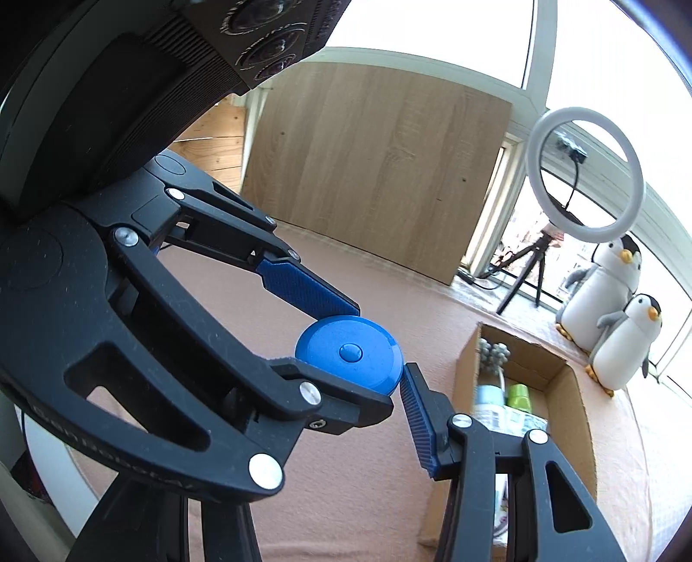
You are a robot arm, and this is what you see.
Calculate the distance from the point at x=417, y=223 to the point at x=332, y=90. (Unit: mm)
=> Around 358 millimetres, point to point.
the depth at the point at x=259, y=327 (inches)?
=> Its depth is about 12.3 inches.
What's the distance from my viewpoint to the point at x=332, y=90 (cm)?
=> It's about 45.5 centimetres away.
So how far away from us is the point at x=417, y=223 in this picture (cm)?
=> I'd estimate 49.7 centimetres.
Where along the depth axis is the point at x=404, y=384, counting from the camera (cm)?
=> Looks like 10.8 centimetres.
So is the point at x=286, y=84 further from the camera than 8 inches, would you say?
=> yes
